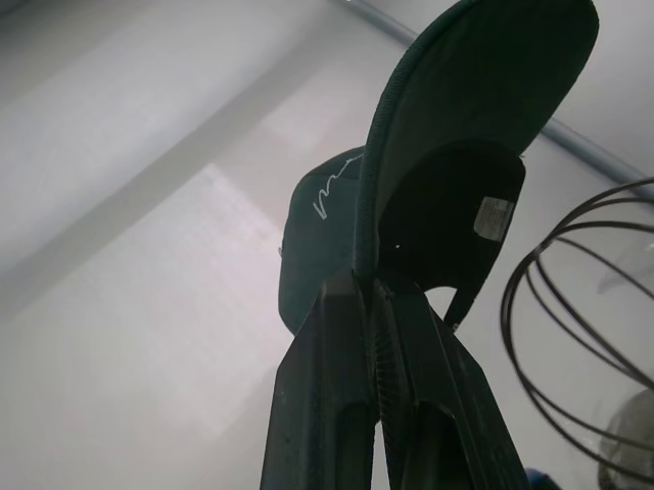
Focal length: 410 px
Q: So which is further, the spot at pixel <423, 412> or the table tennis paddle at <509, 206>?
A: No table tennis paddle in view, so I can't say.
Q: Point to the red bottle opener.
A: I can't find the red bottle opener in this picture.
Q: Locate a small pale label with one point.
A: <496, 216>
